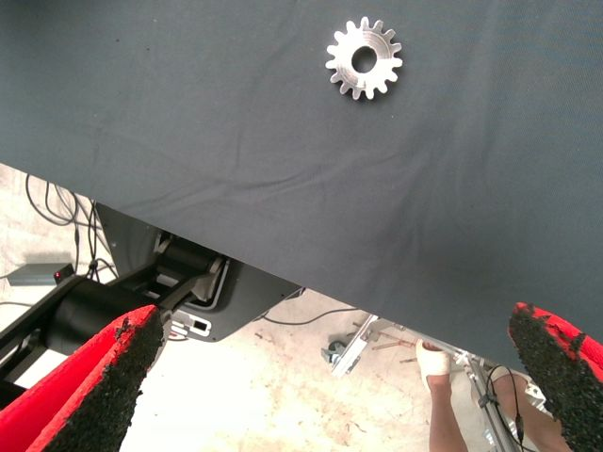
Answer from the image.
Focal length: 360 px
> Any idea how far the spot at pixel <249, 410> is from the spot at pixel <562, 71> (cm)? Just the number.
180.0
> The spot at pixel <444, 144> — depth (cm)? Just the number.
28.1
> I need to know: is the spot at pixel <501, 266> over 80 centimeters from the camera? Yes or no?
No.
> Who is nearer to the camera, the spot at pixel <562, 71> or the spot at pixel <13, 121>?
spot at pixel <562, 71>
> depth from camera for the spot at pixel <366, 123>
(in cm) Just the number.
28.3
